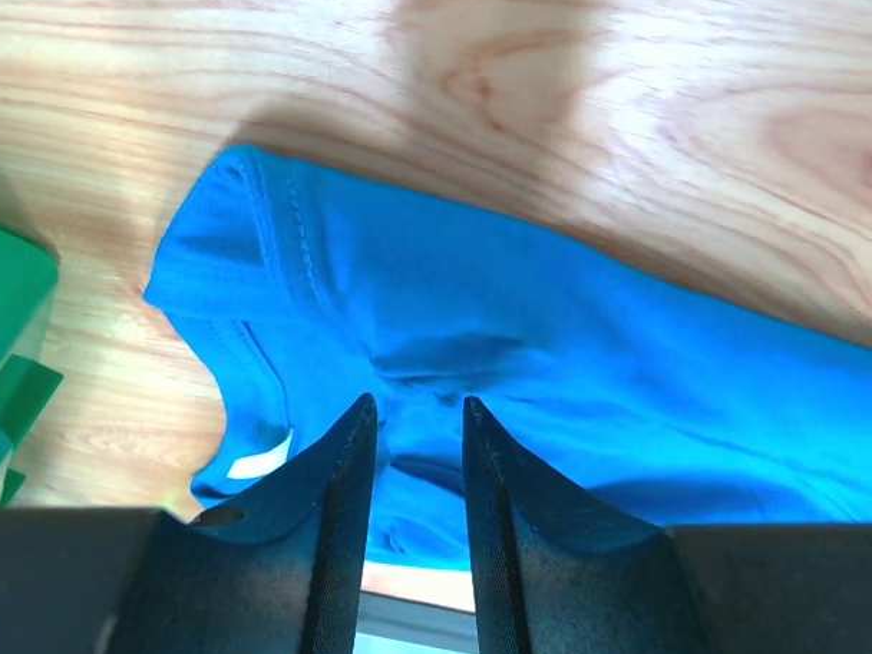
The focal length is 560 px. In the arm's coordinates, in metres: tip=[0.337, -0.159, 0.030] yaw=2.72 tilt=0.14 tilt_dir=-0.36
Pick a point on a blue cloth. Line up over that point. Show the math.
Blue cloth: pixel (319, 286)
Where the gripper would land: (422, 388)
Gap right in the picture ≈ -0.025 m
Gap up in the picture ≈ 0.034 m
Picture right, in the arm's axes = (cos(yaw), sin(yaw)) = (cos(2.72), sin(2.72)) = (-0.912, 0.409)
Picture up, in the arm's axes = (-sin(yaw), cos(yaw)) = (-0.409, -0.912)
Move = gap right * picture right + gap up * picture up = -0.025 * (-0.912, 0.409) + 0.034 * (-0.409, -0.912) = (0.009, -0.041) m
Target = tip + move = (0.337, -0.159) + (0.009, -0.041) = (0.346, -0.200) m
Distance to move = sqrt(0.009^2 + (-0.041)^2) = 0.042 m
Lined up already (within 0.02 m)? 0.042 >= 0.02, so no
